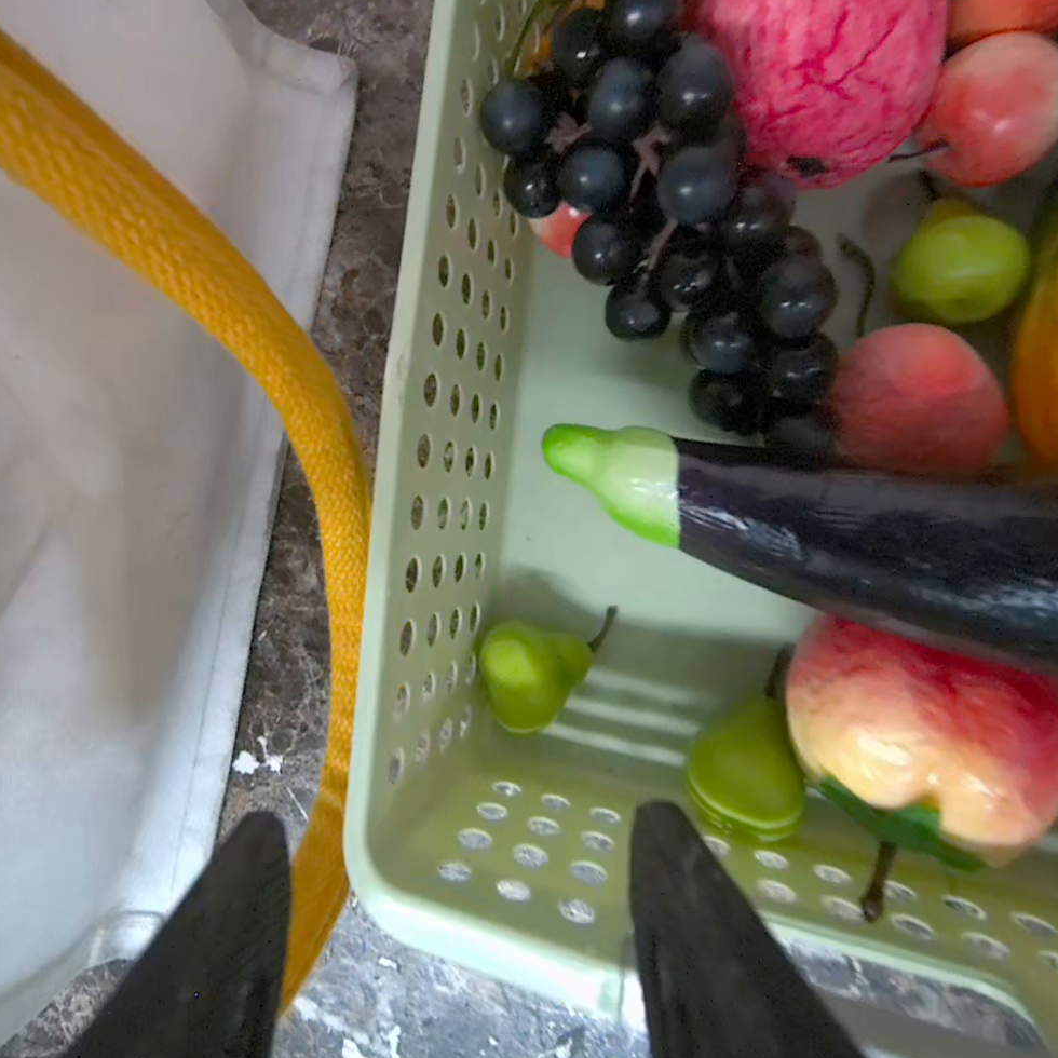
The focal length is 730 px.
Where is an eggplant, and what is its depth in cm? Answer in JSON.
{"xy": [999, 564], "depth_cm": 14.6}
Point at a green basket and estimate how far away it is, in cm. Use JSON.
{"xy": [410, 352], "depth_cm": 17.9}
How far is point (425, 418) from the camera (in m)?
0.188
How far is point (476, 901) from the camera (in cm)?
16.4
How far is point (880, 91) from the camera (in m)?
0.179
